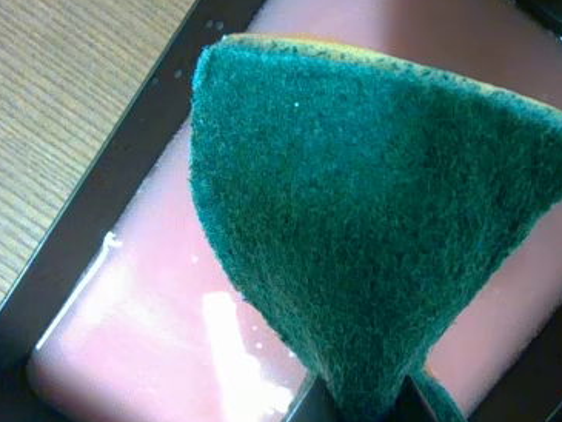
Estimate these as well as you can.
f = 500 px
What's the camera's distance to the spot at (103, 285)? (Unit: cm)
Close to 23.0 cm.
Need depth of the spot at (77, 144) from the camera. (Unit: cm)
Roughly 22.8 cm.
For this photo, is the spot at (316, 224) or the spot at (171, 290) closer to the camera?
The spot at (316, 224) is nearer.
